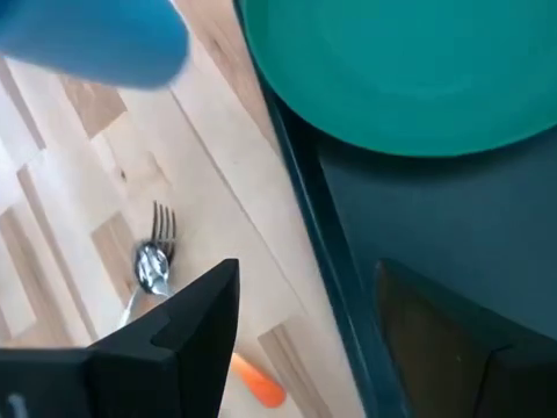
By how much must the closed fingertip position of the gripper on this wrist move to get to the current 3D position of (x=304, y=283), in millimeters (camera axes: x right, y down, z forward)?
(10, 34, 157)

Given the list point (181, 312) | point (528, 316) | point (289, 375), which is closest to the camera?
point (181, 312)

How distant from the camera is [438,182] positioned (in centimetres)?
24.8

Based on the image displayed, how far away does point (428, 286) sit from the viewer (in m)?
0.085

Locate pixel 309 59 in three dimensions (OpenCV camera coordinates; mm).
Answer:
(22, -106, 266)

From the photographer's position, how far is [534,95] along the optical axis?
8.58 inches

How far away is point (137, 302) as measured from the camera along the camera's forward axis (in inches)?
11.82

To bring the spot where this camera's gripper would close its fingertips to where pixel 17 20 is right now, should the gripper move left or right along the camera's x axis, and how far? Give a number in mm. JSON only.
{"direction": "left", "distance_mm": 110}

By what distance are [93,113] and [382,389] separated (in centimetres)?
32.2

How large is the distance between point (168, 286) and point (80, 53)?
18.0 centimetres

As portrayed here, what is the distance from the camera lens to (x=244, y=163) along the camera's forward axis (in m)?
0.289

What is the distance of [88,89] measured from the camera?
0.339 metres

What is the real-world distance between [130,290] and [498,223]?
0.274 meters

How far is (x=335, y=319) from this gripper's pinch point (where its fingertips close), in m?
0.152

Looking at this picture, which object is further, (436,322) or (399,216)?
(399,216)

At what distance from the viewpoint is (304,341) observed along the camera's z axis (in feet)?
0.858

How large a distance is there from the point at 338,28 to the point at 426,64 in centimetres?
6.9

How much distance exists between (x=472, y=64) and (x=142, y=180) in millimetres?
259

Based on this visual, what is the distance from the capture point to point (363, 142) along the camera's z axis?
234 millimetres

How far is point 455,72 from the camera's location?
0.245 metres

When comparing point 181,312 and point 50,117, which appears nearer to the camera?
point 181,312

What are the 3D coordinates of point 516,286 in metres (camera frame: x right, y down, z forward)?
(0.146, 0.047, 0.230)

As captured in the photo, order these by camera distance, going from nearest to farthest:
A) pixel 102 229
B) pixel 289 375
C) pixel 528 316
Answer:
pixel 528 316
pixel 289 375
pixel 102 229

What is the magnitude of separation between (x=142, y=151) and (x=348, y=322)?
0.705 ft

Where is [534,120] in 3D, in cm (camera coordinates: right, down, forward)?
(14.1, -4.9, 20.8)

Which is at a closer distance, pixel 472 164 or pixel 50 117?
pixel 472 164

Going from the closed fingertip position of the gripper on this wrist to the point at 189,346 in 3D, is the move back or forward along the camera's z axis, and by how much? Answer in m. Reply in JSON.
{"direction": "back", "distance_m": 0.048}
